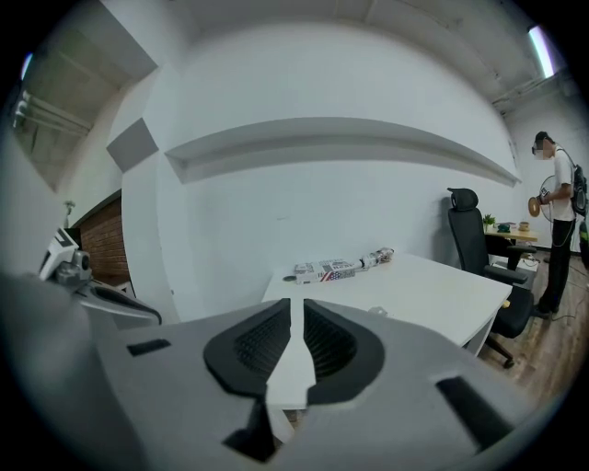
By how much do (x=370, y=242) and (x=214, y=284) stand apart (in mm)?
950

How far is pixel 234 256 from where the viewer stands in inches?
28.83

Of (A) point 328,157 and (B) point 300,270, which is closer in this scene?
(B) point 300,270

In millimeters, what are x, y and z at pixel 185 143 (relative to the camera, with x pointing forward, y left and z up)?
(531, 563, 456)

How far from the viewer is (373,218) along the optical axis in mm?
729

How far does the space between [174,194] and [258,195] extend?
504 millimetres

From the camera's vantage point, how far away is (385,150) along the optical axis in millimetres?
705

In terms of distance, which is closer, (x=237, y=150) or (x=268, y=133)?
(x=268, y=133)

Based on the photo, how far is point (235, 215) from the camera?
71.9 cm

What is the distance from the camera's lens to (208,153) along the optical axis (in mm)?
683

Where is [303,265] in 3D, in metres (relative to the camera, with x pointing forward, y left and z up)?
(0.710, -0.043, -0.172)

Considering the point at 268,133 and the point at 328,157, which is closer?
the point at 268,133

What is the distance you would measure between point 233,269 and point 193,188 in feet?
1.787

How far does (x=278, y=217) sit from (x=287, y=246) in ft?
0.536

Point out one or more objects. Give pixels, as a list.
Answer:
- small bump (376, 312)
- person (557, 221)

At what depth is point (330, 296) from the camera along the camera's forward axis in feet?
1.450

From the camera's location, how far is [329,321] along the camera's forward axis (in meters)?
0.070

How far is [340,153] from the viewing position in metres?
0.704
